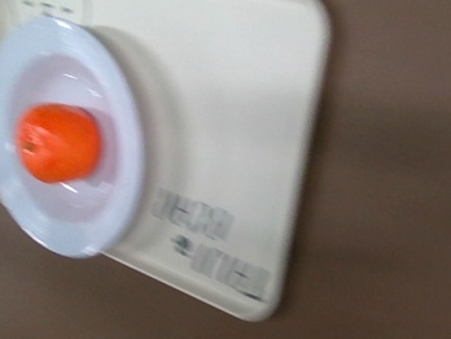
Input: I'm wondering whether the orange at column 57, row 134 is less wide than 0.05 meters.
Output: no
